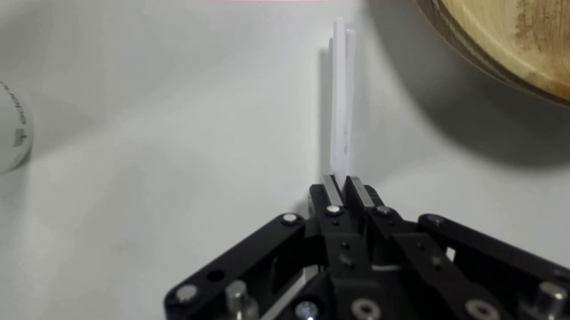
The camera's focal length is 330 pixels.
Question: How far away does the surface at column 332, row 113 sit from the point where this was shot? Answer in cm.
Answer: 17.9 cm

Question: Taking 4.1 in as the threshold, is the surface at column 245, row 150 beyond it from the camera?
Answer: yes

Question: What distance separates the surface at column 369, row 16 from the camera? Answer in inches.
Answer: 7.4 in

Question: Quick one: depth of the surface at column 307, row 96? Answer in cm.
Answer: 18.8 cm

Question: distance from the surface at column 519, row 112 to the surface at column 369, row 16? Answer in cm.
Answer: 12.3 cm

